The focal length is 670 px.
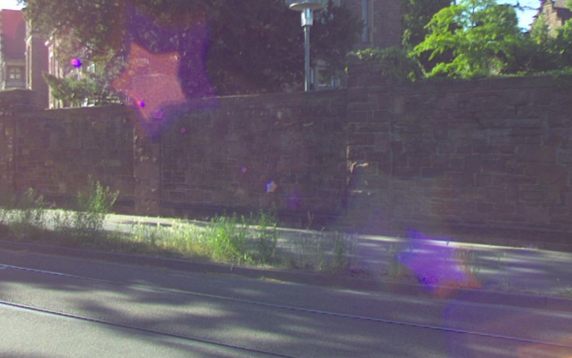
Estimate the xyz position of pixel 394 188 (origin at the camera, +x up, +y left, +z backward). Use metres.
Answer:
(-0.12, -1.63, -10.58)

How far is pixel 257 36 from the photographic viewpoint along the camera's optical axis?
69.9ft

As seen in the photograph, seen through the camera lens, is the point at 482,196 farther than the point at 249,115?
No

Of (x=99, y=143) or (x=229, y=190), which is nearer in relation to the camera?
(x=229, y=190)

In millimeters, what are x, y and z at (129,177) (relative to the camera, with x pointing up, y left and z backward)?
(20, 3255, -13566)

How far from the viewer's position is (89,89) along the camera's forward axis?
22.5 metres

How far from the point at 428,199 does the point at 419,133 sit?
3.15 ft

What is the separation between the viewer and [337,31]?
64.3 ft

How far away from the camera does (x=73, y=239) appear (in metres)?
9.60

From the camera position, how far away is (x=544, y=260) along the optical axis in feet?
27.9

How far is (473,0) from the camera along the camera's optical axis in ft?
143

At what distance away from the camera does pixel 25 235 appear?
10716mm

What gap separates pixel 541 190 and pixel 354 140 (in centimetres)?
276

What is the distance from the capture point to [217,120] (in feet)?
40.3

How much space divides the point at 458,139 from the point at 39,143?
9.66 meters

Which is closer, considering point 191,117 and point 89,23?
point 191,117

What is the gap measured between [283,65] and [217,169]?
35.8 ft

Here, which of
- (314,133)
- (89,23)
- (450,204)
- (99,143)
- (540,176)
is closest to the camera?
(540,176)

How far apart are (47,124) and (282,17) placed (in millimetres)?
7235

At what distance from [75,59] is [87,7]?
5.91 ft

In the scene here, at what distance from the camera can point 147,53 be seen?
20.1 m

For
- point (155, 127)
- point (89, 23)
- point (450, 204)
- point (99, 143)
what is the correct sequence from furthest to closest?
point (89, 23) > point (99, 143) > point (155, 127) > point (450, 204)

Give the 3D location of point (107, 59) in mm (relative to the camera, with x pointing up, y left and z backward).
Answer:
(3581, 5522, -19851)
